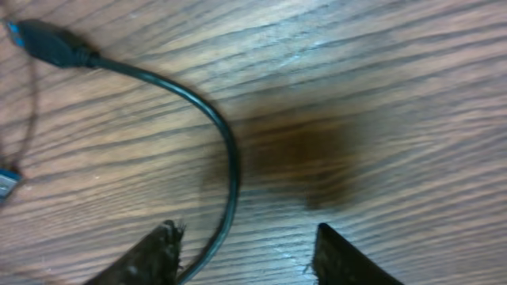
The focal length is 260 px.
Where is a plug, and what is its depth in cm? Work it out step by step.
Location: (48, 42)
Edge pixels: (44, 60), (57, 27)
Size in pixels = sqrt((57 - 44)^2 + (60 - 27)^2) = 35 px
Actual size: about 1.6 cm
Depth = focal length * actual size / size in pixels = 260 * 1.6 / 35 = 11.9 cm
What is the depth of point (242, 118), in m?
0.113
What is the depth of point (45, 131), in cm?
12.7
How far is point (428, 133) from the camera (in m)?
0.103
